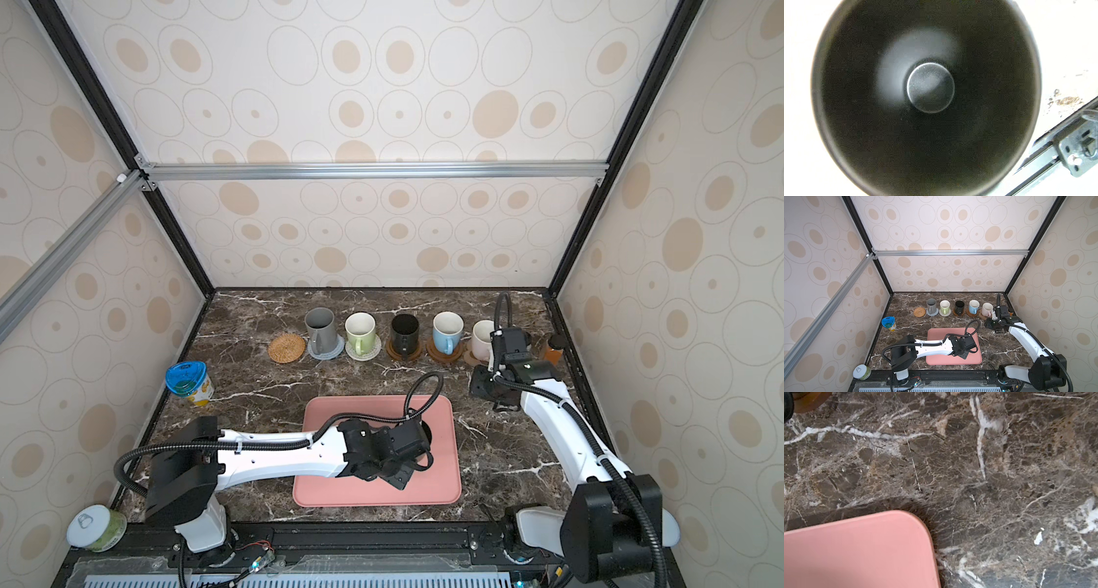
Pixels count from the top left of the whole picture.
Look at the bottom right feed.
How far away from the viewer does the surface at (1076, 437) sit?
about 18.2 centimetres

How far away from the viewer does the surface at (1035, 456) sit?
about 19.3 centimetres

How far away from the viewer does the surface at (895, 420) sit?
about 23.4 centimetres

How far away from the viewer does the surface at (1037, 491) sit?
about 19.4 centimetres

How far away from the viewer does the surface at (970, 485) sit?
about 21.3 centimetres

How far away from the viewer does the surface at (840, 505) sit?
about 26.1 centimetres

